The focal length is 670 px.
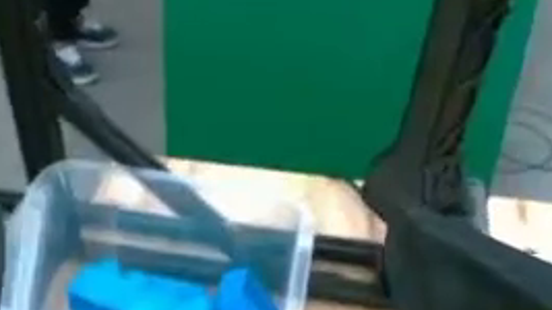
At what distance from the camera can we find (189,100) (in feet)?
5.798

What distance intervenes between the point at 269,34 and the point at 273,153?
0.348 meters

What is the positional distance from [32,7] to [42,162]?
16.3 centimetres

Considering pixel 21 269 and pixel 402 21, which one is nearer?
pixel 21 269

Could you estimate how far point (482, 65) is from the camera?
1.759ft

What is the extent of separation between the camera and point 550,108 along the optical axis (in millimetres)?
2451

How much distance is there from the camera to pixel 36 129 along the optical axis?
1.982ft

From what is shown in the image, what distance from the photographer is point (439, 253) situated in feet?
0.320

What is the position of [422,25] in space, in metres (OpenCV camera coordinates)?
(0.313, -0.285, 1.552)

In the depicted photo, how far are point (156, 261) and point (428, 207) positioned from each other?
272 mm

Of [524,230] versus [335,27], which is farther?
[335,27]

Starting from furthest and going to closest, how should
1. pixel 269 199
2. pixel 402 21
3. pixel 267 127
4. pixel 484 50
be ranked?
pixel 267 127
pixel 402 21
pixel 269 199
pixel 484 50

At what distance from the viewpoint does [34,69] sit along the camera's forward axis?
1.846 feet

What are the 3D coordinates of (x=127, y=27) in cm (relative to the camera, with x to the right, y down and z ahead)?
(-63.1, -54.1, 279.1)

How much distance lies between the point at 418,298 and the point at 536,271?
0.019 m

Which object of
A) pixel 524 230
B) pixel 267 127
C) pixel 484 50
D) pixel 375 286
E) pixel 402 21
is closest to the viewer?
pixel 484 50

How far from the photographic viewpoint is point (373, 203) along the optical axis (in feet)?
2.125

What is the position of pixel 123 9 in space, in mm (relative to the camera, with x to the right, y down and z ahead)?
(-678, -648, 2913)

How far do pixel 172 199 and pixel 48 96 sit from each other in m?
0.152

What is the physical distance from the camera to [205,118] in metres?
1.792

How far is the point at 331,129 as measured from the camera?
174.9 centimetres

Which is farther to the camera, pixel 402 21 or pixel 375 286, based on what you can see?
pixel 402 21

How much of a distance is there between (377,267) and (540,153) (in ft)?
5.501
